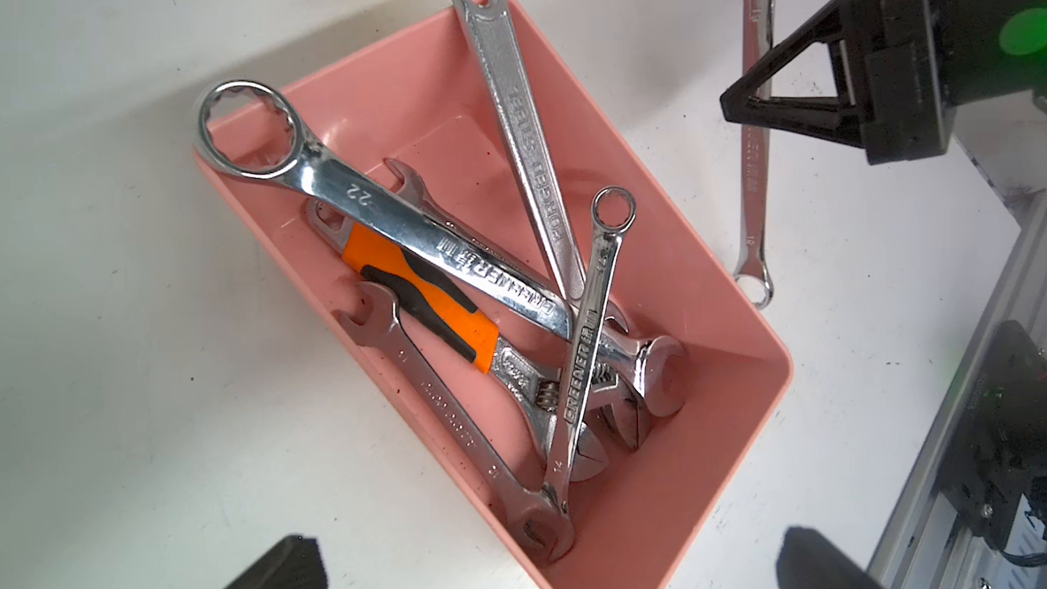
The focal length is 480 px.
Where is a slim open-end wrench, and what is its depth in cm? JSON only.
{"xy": [541, 527], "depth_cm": 24.9}
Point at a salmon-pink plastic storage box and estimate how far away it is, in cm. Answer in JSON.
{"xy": [402, 102], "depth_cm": 25.0}
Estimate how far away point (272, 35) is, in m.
0.272
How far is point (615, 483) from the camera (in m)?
0.266
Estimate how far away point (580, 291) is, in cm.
25.9
